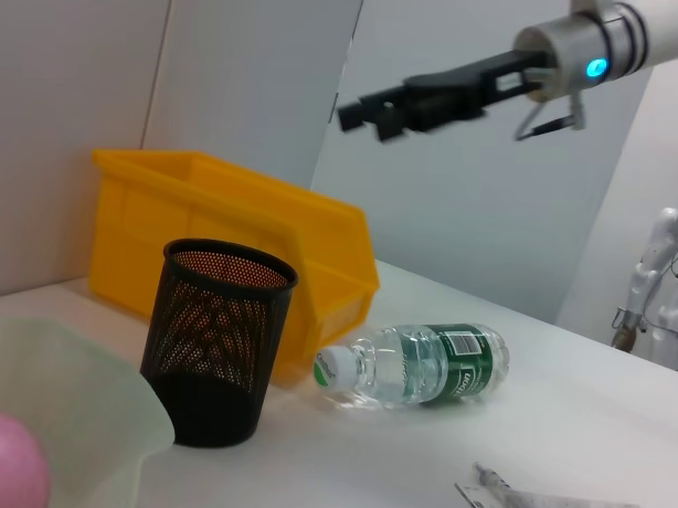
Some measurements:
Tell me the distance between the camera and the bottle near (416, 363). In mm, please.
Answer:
497 millimetres.
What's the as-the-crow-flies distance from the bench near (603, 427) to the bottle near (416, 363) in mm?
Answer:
208 millimetres.
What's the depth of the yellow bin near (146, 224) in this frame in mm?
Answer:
521 millimetres.
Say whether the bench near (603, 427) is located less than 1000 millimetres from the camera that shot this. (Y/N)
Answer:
Y.
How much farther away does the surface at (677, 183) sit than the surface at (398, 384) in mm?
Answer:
1907 millimetres.
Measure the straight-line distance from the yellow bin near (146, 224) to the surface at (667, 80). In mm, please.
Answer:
2335 millimetres.
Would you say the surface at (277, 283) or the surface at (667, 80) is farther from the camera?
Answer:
The surface at (667, 80).
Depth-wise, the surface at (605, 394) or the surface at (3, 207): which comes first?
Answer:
The surface at (3, 207).
